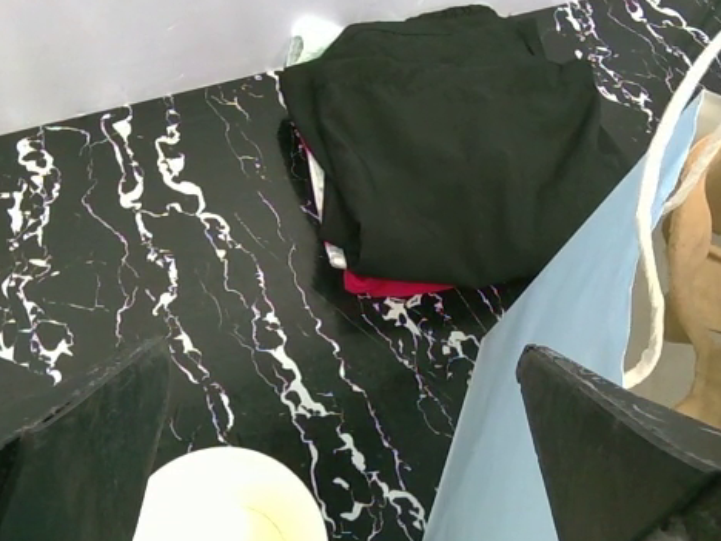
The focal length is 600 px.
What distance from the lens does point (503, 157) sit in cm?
49.1

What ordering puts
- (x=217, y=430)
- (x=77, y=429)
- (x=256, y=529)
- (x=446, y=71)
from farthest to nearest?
(x=446, y=71)
(x=217, y=430)
(x=256, y=529)
(x=77, y=429)

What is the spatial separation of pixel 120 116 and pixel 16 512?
0.512 m

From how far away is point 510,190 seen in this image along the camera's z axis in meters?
0.479

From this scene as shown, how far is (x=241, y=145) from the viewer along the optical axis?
0.536m

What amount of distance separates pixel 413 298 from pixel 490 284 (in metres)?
0.063

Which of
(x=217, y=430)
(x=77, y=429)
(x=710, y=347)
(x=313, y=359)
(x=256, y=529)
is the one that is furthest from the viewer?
(x=313, y=359)

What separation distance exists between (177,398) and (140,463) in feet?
1.017

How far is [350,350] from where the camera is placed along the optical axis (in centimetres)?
45.7

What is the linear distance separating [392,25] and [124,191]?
283 mm

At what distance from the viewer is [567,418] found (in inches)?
4.73

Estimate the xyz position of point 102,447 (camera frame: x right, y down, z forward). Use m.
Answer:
(-0.047, 0.032, 0.107)

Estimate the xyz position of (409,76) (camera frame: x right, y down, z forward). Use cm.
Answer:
(4.1, -16.4, 51.2)

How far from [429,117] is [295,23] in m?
0.160

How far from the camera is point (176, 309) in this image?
0.453 m

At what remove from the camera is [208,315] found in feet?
1.492

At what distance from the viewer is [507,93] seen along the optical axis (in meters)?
0.528

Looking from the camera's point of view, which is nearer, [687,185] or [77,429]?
[77,429]

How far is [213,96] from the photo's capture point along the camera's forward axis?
559 mm

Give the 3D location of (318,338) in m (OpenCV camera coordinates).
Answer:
(-0.032, 0.052, 0.458)

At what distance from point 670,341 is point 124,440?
0.641 ft

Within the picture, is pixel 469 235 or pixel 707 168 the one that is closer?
pixel 707 168

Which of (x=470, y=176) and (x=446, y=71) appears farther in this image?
(x=446, y=71)
